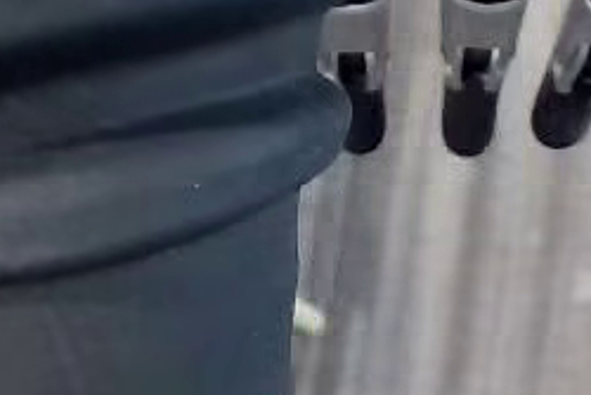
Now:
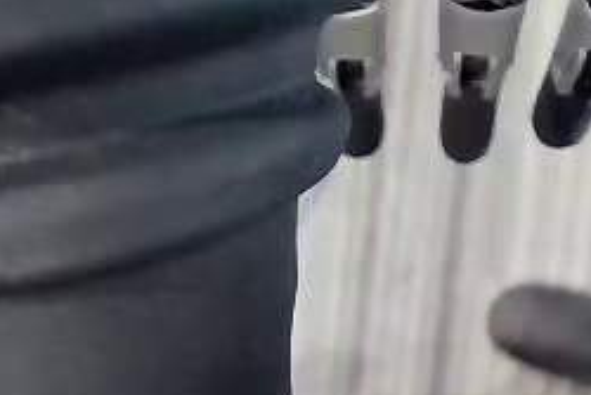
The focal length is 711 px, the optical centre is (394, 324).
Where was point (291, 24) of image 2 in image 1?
on the gripper
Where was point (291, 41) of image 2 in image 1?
on the gripper
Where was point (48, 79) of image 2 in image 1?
on the gripper
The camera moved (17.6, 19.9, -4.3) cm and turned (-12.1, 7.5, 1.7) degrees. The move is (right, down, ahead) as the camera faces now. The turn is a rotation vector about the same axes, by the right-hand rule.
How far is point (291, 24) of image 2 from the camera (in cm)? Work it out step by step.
In image 1: it moves with the camera, so can't triangulate
Depth by eye ≈ 5.5 cm
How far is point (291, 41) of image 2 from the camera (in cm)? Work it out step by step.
In image 1: it moves with the camera, so can't triangulate
Depth by eye ≈ 5.6 cm
